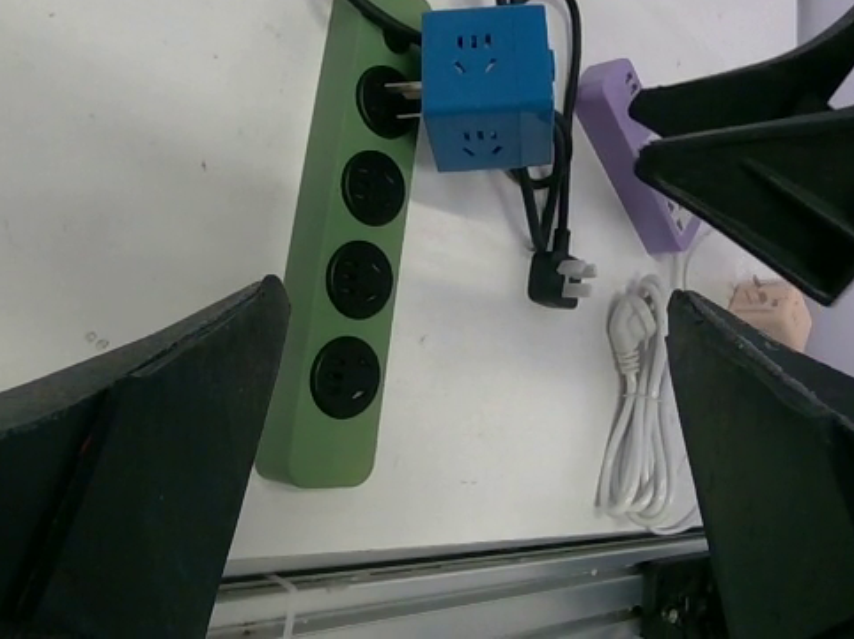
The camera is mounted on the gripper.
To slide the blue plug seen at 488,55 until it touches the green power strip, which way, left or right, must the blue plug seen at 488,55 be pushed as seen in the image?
left
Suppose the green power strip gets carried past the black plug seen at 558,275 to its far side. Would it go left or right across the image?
right
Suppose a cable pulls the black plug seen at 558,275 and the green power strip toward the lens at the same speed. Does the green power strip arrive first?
yes
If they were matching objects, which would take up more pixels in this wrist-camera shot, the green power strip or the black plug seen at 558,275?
the green power strip
